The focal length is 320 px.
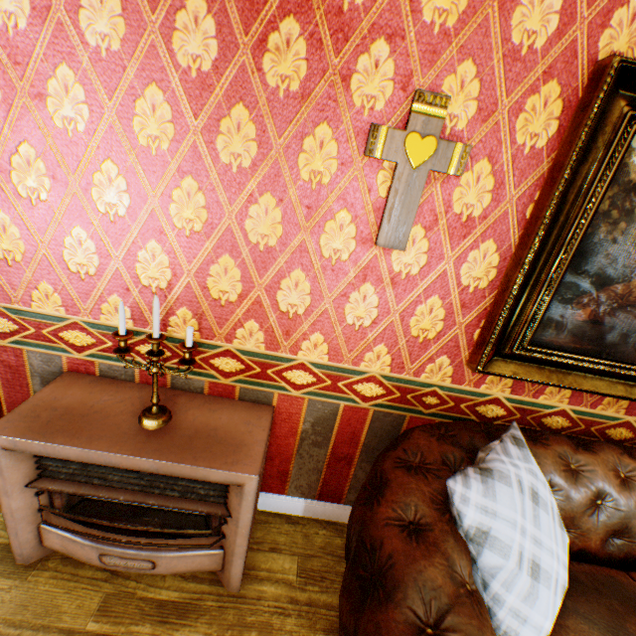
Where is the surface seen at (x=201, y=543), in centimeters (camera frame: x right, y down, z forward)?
(-62, 120, 169)

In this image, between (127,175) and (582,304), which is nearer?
(127,175)

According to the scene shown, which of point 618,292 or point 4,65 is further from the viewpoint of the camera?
point 618,292

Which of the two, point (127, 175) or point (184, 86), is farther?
point (127, 175)

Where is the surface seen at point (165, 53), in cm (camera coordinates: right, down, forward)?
(-61, -105, 126)

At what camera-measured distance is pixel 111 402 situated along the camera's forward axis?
1.66 metres

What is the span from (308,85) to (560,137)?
109 cm

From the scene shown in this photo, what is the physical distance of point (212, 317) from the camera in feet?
5.56

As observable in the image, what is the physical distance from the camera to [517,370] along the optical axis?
5.57 ft

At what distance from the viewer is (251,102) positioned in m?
1.32

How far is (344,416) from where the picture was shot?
6.33 ft

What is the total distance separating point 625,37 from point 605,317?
1.19 metres

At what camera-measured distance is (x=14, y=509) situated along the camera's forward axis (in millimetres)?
1542

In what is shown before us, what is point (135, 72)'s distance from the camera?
1290 millimetres

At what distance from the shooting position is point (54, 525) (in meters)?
1.57

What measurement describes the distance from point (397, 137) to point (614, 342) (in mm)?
1563

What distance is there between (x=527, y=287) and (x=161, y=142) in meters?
1.82

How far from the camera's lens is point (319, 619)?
5.68 feet

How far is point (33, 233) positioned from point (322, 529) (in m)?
2.43

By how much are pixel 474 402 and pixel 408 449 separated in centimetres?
61

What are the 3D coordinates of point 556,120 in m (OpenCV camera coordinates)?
(1.00, -0.83, 1.33)
